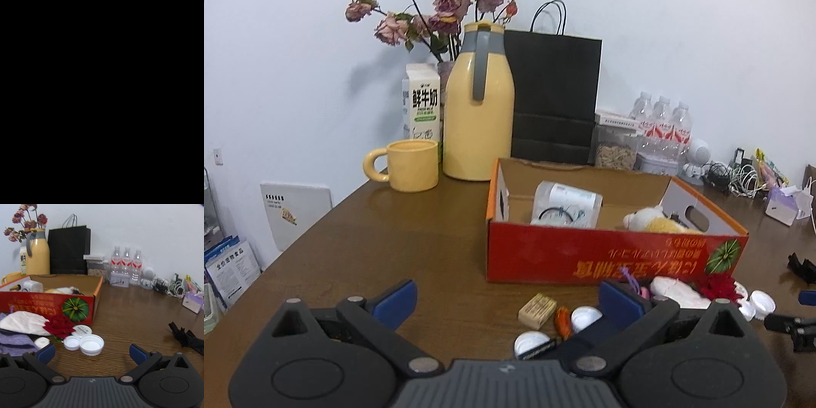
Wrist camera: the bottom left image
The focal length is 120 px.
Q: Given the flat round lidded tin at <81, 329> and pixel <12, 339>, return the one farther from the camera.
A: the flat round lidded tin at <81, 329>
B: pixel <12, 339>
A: A
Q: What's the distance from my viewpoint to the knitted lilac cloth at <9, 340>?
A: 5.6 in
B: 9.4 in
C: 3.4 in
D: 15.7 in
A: A
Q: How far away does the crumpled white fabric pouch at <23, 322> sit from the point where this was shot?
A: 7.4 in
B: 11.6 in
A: A
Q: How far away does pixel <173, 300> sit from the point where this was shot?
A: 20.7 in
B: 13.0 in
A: A
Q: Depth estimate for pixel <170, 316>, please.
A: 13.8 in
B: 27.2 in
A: A
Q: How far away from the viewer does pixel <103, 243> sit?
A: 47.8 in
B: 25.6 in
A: B
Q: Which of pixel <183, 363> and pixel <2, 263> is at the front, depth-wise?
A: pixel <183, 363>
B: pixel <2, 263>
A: A
